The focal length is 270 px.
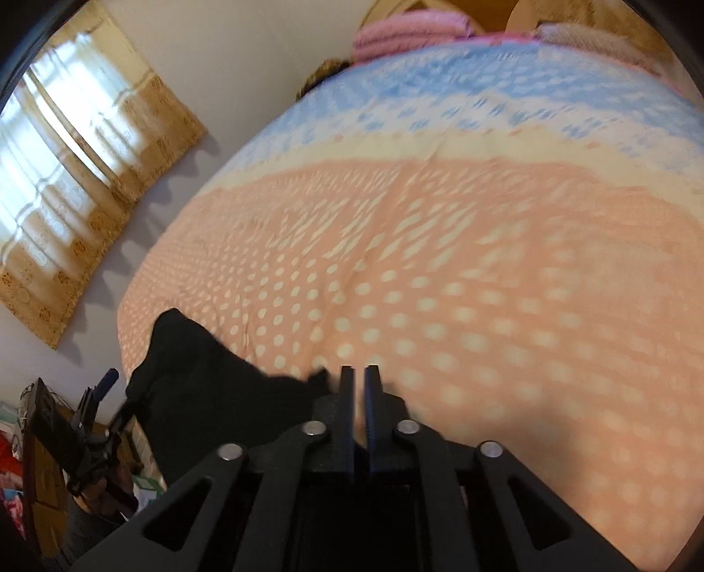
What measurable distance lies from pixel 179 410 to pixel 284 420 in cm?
9.9

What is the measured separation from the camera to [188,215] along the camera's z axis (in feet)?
1.770

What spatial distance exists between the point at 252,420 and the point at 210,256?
28.0 centimetres

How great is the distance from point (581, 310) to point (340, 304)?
154 millimetres

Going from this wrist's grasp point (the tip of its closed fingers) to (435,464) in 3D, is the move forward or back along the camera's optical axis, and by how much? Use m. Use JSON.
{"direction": "back", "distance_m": 0.068}

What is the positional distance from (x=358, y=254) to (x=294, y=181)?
0.207 m

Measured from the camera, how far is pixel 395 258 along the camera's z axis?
0.190 metres

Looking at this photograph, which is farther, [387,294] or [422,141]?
[422,141]

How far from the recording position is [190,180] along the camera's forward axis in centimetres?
123.7

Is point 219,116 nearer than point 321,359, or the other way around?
point 321,359

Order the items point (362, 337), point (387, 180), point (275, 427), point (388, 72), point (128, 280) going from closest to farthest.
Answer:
point (275, 427) → point (362, 337) → point (387, 180) → point (388, 72) → point (128, 280)

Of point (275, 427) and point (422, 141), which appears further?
point (422, 141)

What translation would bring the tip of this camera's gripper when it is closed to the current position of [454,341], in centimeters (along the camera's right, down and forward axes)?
(5.1, -1.7, 0.5)

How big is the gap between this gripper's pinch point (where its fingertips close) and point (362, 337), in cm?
3.9

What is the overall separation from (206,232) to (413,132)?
362 millimetres

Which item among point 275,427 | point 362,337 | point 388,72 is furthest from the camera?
point 388,72

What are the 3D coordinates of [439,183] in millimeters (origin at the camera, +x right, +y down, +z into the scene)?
(75, -107, 215)

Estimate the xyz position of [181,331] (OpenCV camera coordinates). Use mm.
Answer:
(-174, 28, 230)

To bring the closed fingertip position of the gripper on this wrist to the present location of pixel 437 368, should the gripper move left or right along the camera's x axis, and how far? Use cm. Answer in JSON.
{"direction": "right", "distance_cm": 4.0}

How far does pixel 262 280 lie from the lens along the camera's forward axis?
0.833 ft

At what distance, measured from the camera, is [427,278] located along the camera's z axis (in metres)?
0.167

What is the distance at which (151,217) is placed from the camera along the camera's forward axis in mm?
1113

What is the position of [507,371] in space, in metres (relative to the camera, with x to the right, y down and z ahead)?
(0.072, 0.032, 0.111)

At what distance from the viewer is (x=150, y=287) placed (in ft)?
1.368

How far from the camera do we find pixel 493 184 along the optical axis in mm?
186

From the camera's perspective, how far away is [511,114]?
0.232 meters

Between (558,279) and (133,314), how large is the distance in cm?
63.1
